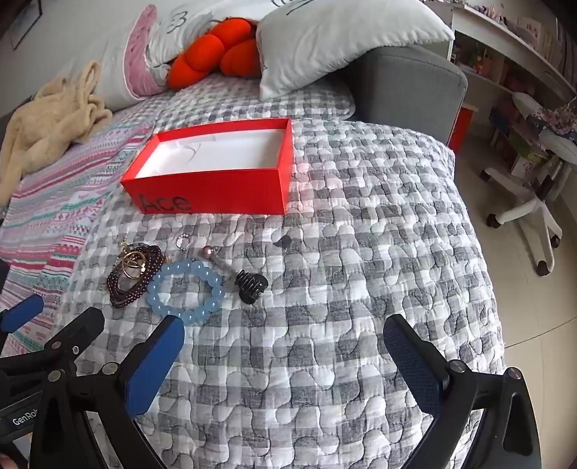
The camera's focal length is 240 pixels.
Could you estimate how far the surface at (238,106) is from the camera, in cm? Answer: 43.1
Estimate the distance between the camera and the surface at (441,283). In cm, please. Answer: 17.5
If I drew a straight line from the surface at (400,326) to the surface at (130,76), how long would it be, in cm? Answer: 98.7
Depth-wise, the surface at (127,119) or the surface at (429,125): which comes first? Answer: surface at (429,125)
How far is the surface at (130,76) from where the picture was taken, in cm? Answer: 55.9
What's the range from the camera to the surface at (400,326), in cm? Answer: 8.7
depth from camera for the surface at (373,219)
In cm, please. Answer: 22.0
How far is the surface at (429,125) to the surface at (441,283), in cm? Answer: 32.9
